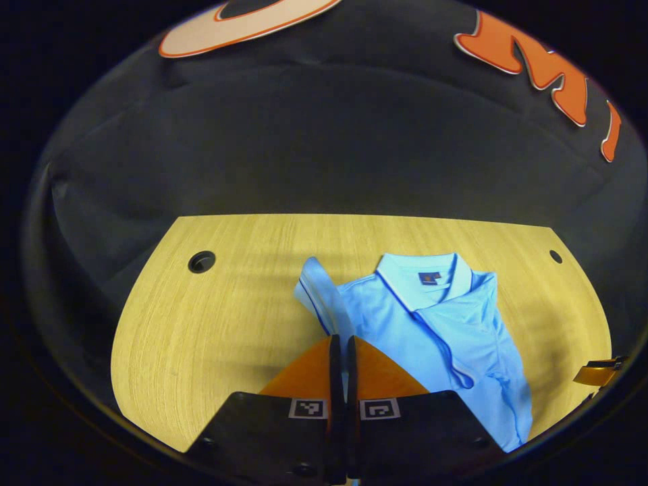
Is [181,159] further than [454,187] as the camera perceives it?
No

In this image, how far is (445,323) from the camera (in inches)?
9.59

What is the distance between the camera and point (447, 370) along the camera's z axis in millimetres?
194

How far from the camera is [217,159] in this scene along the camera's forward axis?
0.305 meters

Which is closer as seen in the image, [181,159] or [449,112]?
[449,112]

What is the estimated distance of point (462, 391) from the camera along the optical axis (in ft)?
0.535

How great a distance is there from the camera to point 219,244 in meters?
0.384

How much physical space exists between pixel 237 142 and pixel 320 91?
0.152 meters

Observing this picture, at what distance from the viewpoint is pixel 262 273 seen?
1.100ft

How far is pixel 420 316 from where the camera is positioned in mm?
256

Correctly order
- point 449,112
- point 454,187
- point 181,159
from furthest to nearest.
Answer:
point 454,187
point 181,159
point 449,112

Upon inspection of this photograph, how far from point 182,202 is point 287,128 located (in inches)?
11.12

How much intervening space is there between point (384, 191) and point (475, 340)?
32.0 cm

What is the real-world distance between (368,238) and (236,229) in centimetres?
26.2

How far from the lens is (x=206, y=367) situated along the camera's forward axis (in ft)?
0.690

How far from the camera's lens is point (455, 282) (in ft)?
0.970

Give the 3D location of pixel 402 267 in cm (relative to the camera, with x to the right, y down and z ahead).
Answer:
(12.8, 4.6, 33.4)

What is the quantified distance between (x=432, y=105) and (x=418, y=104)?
22 millimetres

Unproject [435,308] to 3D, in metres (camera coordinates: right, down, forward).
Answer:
(0.157, 0.106, 0.263)

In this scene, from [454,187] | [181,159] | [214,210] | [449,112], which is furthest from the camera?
[214,210]

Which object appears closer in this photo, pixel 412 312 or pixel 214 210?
pixel 412 312

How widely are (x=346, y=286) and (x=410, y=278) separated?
4.13 inches

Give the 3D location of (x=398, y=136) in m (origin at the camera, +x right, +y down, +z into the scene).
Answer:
(0.107, -0.182, 0.272)
